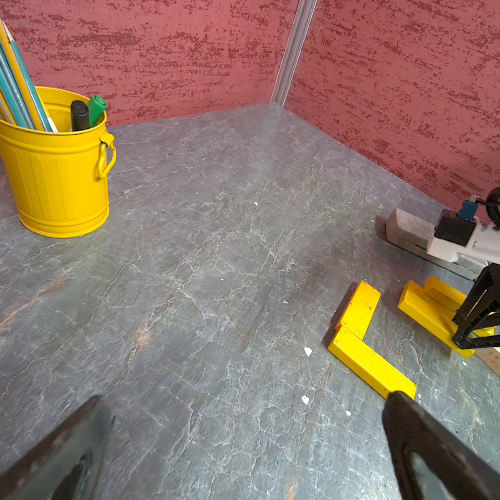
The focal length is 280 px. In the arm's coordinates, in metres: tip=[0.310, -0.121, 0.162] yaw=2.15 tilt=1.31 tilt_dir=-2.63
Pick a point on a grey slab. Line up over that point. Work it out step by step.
Grey slab: at (168, 313)
Going straight down, the gripper lands at: (191, 495)
Gap right in the picture ≈ -0.044 m
Gap up in the picture ≈ 0.135 m
Picture right, in the arm's axes = (cos(yaw), sin(yaw)) = (cos(2.15), sin(2.15)) = (-0.547, 0.837)
Picture up, in the arm's axes = (-sin(yaw), cos(yaw)) = (-0.837, -0.547)
Move = gap right × picture right + gap up × picture up = -0.044 × (-0.547, 0.837) + 0.135 × (-0.837, -0.547) = (-0.089, -0.111) m
New position = tip + move = (0.310, -0.121) + (-0.089, -0.111) = (0.221, -0.232) m
Distance to move = √((-0.089)² + (-0.111)²) = 0.142 m
Lined up to begin with (within 0.02 m)? 0.142 ≥ 0.02, so no
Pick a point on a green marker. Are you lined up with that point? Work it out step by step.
Green marker: at (96, 105)
Going straight down, the gripper lands at: (191, 495)
Gap right in the picture ≈ -0.148 m
Gap up in the picture ≈ 0.257 m
Picture right, in the arm's axes = (cos(yaw), sin(yaw)) = (cos(2.15), sin(2.15)) = (-0.547, 0.837)
Picture up, in the arm's axes = (-sin(yaw), cos(yaw)) = (-0.837, -0.547)
Move = gap right × picture right + gap up × picture up = -0.148 × (-0.547, 0.837) + 0.257 × (-0.837, -0.547) = (-0.134, -0.264) m
New position = tip + move = (0.310, -0.121) + (-0.134, -0.264) = (0.176, -0.385) m
Distance to move = √((-0.134)² + (-0.264)²) = 0.296 m
Lined up (within 0.02 m)? 0.296 ≥ 0.02, so no
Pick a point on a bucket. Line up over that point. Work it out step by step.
Bucket: at (57, 163)
Going straight down, the gripper lands at: (191, 495)
Gap right in the picture ≈ -0.165 m
Gap up in the picture ≈ 0.202 m
Picture right, in the arm's axes = (cos(yaw), sin(yaw)) = (cos(2.15), sin(2.15)) = (-0.547, 0.837)
Picture up, in the arm's axes = (-sin(yaw), cos(yaw)) = (-0.837, -0.547)
Move = gap right × picture right + gap up × picture up = -0.165 × (-0.547, 0.837) + 0.202 × (-0.837, -0.547) = (-0.079, -0.249) m
New position = tip + move = (0.310, -0.121) + (-0.079, -0.249) = (0.231, -0.370) m
Distance to move = √((-0.079)² + (-0.249)²) = 0.261 m
Lined up to begin with (within 0.02 m)? 0.261 ≥ 0.02, so no
